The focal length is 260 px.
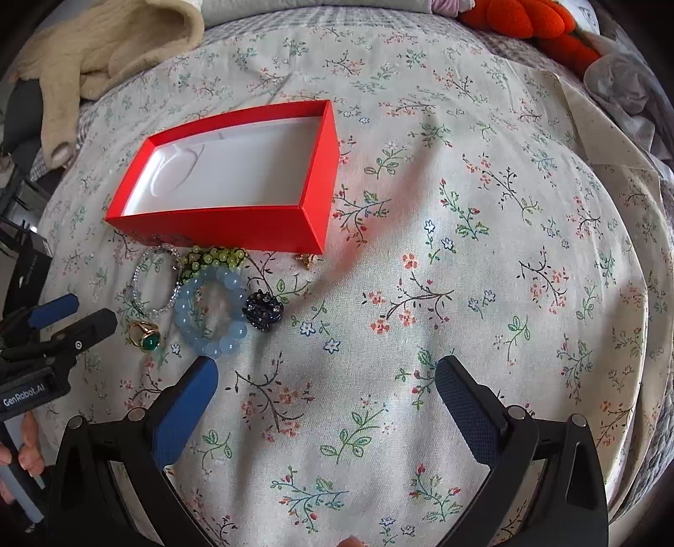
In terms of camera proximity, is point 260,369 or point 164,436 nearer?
point 164,436

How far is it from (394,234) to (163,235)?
0.175 m

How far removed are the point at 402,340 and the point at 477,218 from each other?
4.31 inches

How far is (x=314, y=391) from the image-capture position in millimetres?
143

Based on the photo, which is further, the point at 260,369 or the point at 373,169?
the point at 373,169

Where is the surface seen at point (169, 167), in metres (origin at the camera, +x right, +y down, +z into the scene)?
(-0.146, -0.107, 0.185)

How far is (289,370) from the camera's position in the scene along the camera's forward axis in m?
0.152

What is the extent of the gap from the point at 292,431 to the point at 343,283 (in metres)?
0.095

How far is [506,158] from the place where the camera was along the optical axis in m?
0.182

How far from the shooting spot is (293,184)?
143mm

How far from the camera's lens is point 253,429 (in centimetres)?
13.6

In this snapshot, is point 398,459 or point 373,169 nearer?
point 398,459

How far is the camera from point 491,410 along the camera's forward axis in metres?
0.064

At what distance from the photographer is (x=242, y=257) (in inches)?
6.69

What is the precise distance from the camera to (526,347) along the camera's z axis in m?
0.138

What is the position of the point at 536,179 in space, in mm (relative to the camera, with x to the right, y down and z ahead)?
(196, -101, 173)

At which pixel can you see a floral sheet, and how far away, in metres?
(463,235), 0.167 metres

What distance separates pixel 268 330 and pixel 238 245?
6.4 centimetres
